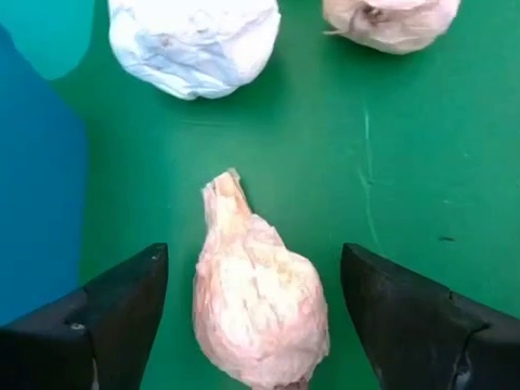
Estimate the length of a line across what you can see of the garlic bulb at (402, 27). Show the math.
True size ≈ 3.4 cm
Opposite edges: (334, 27), (449, 27)
Size in pixels = 449 - 334 = 115 px
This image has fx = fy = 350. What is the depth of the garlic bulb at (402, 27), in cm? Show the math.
Depth = focal length × true size / size in pixels = 350 × 3.4 / 115 = 10.3 cm
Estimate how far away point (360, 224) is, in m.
0.11
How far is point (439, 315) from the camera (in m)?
0.07
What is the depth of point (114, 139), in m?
0.14
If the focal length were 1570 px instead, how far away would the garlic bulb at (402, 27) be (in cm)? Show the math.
Depth = focal length × true size / size in pixels = 1570 × 3.4 / 115 = 46.4 cm
